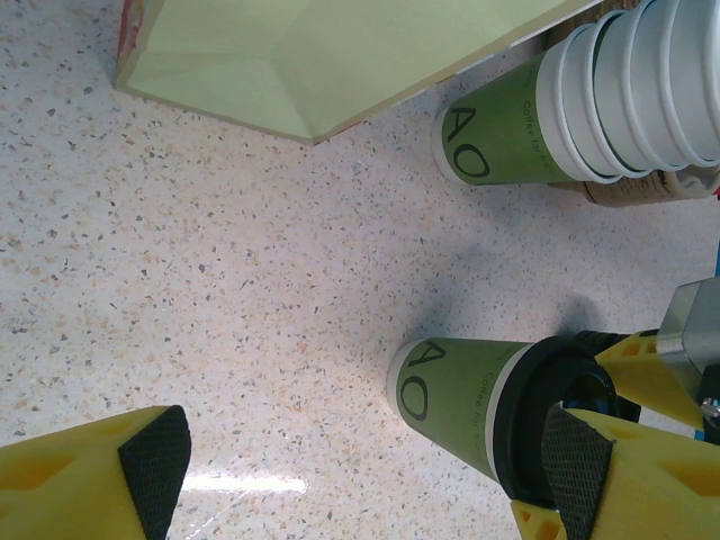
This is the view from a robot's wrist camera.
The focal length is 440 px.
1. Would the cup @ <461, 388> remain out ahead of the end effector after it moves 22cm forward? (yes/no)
No.
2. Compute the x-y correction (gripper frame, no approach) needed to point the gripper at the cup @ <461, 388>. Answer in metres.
Right: 0.052m and down: 0.092m.
